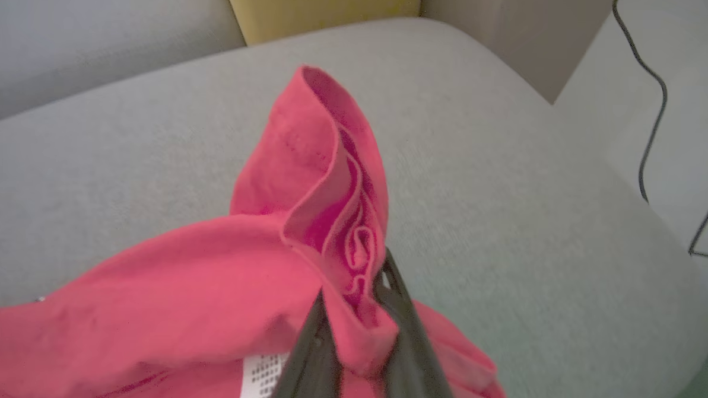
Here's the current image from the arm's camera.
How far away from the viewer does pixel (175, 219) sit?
About 0.236 m.
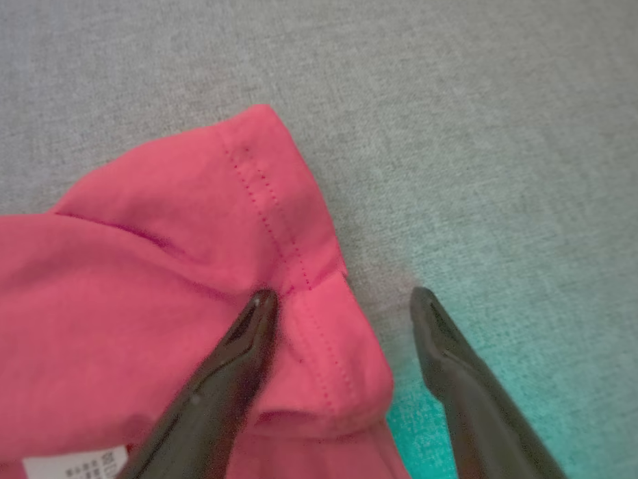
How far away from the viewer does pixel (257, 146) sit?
About 0.102 m.
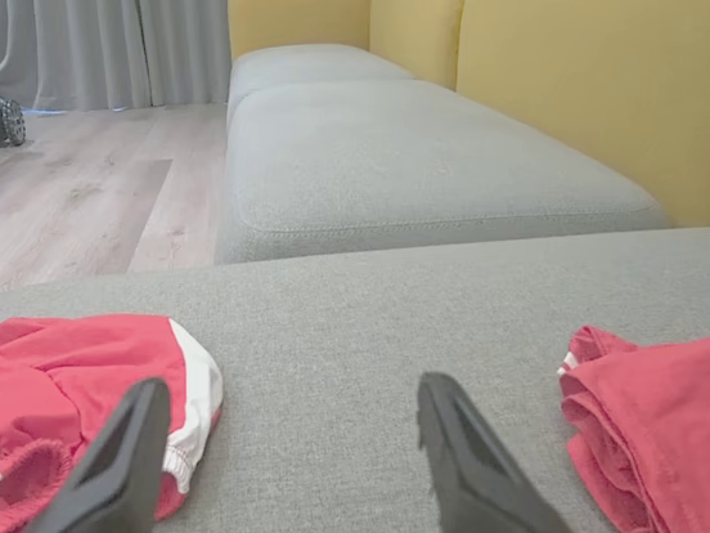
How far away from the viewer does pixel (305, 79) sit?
About 1.698 m.
